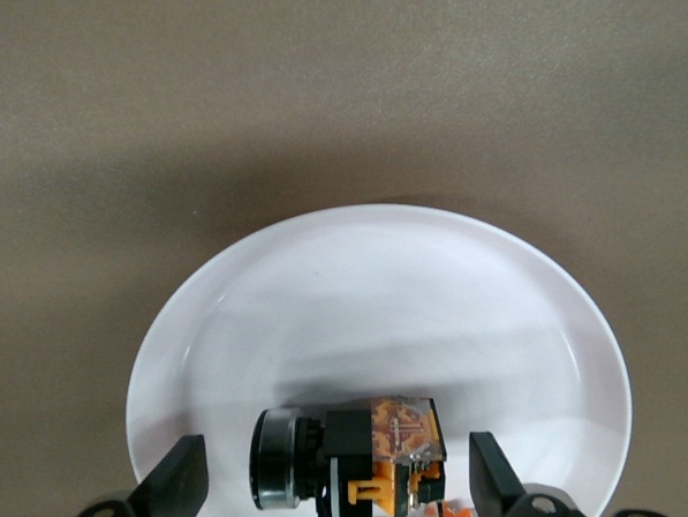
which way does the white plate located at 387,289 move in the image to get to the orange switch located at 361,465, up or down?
Down
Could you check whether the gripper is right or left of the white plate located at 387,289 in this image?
Left
